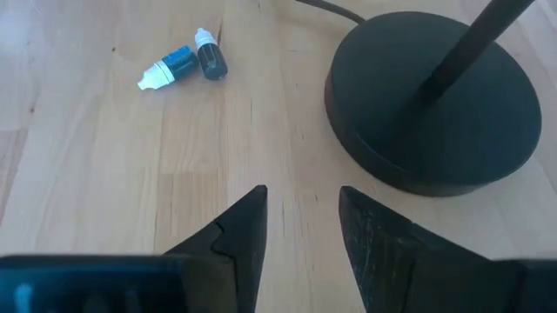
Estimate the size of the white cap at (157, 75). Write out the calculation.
True size ≈ 2.6 cm
Edges: (139, 86), (169, 69)
Size in pixels = sqrt((169 - 139)^2 + (86 - 69)^2) = 34 px
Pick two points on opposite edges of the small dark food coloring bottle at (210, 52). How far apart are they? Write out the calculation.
True size ≈ 1.7 cm
Edges: (198, 58), (219, 49)
Size in pixels = sqrt((219 - 198)^2 + (58 - 49)^2) = 23 px
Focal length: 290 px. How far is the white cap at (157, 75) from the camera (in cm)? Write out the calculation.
Distance = focal length * true size / size in pixels = 290 * 2.6 / 34 = 22.2 cm
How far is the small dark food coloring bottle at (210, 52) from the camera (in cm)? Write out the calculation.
Distance = focal length * true size / size in pixels = 290 * 1.7 / 23 = 21.4 cm
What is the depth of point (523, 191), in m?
0.203
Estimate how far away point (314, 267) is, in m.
0.175
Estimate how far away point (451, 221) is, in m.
0.191
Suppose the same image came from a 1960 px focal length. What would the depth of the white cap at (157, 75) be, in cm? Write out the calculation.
Distance = focal length * true size / size in pixels = 1960 * 2.6 / 34 = 149.9 cm
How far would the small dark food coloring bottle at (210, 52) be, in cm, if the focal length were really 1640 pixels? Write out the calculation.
Distance = focal length * true size / size in pixels = 1640 * 1.7 / 23 = 121.2 cm
